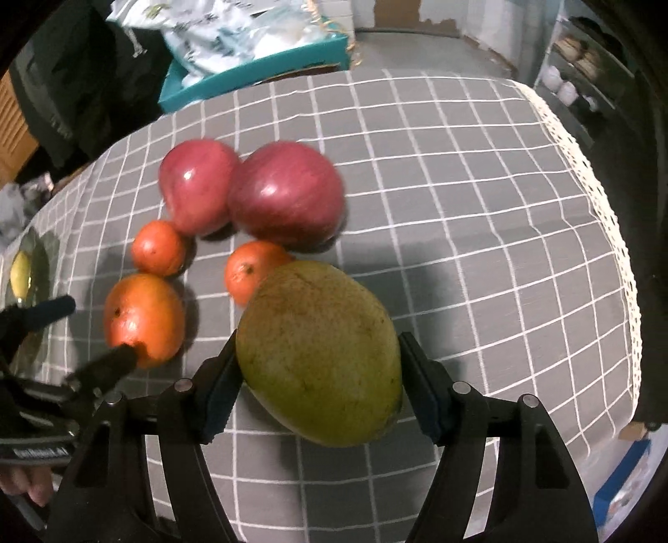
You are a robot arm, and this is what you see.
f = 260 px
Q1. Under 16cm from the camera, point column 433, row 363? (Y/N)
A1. Y.

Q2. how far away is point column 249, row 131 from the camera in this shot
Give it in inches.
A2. 8.6in.

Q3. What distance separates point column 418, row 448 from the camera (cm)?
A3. 11.7cm.

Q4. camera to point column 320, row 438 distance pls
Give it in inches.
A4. 3.0in.

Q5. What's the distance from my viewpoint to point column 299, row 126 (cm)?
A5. 21.3cm.

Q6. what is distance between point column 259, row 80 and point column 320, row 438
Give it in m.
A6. 0.478m.

